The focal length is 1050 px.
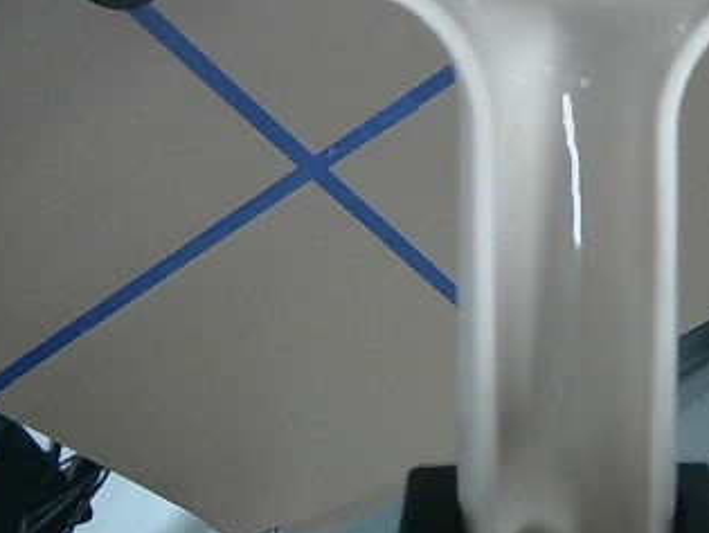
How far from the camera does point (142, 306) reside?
0.55 metres

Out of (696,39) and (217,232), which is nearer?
(696,39)

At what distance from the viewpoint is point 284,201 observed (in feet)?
1.67

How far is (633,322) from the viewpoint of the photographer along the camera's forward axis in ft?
0.47

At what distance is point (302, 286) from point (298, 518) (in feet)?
0.67

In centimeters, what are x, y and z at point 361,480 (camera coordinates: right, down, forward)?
(0.5, 13.4, 66.3)

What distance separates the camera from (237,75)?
1.516 feet

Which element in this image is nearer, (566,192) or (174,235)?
(566,192)

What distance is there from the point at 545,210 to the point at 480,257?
1.2 cm

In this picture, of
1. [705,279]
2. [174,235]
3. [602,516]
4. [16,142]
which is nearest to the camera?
[602,516]

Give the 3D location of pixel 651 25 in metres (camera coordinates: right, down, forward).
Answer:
(0.043, -0.035, 0.147)

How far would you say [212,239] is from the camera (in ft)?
1.72

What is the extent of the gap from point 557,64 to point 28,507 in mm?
639

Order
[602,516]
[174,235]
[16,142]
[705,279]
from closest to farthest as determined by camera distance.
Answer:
[602,516] < [16,142] < [174,235] < [705,279]

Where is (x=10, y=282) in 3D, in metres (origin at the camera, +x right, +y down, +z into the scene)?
(-0.164, 0.008, 0.531)

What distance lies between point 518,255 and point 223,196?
0.37 m

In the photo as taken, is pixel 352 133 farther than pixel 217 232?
No

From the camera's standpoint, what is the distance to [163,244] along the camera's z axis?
1.716 ft

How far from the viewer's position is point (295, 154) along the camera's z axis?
0.49 metres

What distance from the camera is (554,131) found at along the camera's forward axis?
0.15 metres

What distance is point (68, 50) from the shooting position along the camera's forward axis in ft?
1.47

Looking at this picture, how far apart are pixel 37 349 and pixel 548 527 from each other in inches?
18.11

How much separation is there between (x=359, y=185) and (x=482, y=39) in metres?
0.36
